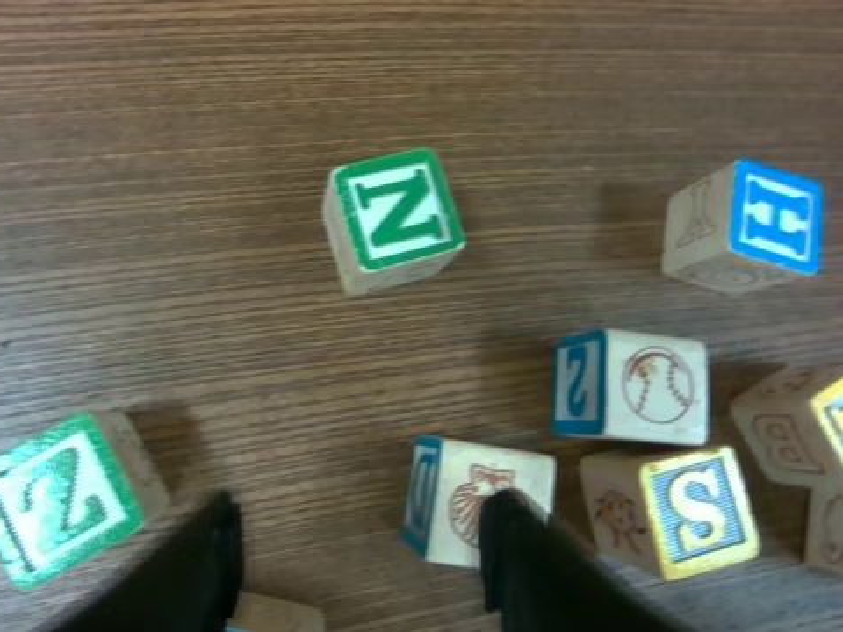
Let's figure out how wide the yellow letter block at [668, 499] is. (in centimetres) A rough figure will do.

Just about 4 centimetres.

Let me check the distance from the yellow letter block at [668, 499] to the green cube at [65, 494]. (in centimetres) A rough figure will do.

Just about 15 centimetres.

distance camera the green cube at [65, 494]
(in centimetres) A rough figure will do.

The depth is 13 centimetres.

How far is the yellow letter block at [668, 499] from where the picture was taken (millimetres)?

It's roughly 148 millimetres from the lens.

